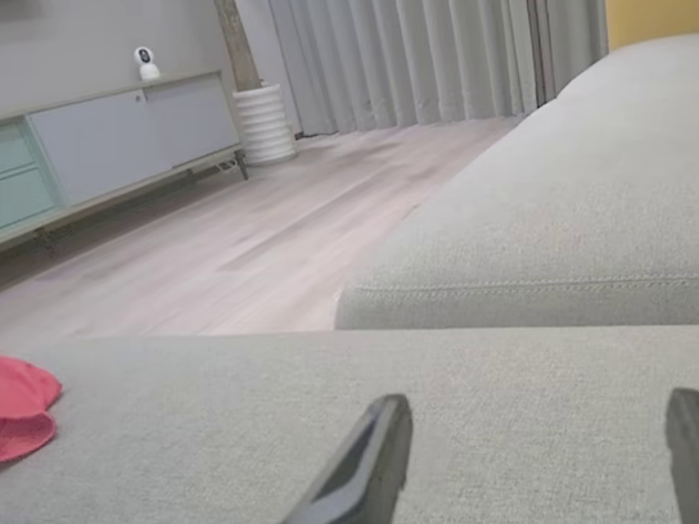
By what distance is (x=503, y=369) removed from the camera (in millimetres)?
329

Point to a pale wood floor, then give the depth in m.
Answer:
(221,258), 2.128 m

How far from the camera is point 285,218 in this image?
8.024 feet

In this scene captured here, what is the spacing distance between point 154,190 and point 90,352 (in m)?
2.95

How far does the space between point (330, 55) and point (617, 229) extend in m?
3.75

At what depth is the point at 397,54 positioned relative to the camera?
3912 millimetres

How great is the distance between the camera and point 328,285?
1.67 m

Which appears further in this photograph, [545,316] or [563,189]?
[563,189]

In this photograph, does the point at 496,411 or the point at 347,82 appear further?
the point at 347,82

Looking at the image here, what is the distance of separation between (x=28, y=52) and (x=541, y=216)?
8.767 ft

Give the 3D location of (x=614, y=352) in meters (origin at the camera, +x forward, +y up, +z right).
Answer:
(0.317, -0.046, 0.139)

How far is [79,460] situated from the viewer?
0.36 m

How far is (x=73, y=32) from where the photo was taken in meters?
3.00

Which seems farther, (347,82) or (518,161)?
(347,82)

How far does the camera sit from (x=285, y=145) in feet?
12.07

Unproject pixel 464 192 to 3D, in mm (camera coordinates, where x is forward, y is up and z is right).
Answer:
(772, 85, 136)

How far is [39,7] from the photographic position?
9.496ft

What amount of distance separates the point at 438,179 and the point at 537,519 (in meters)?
2.41
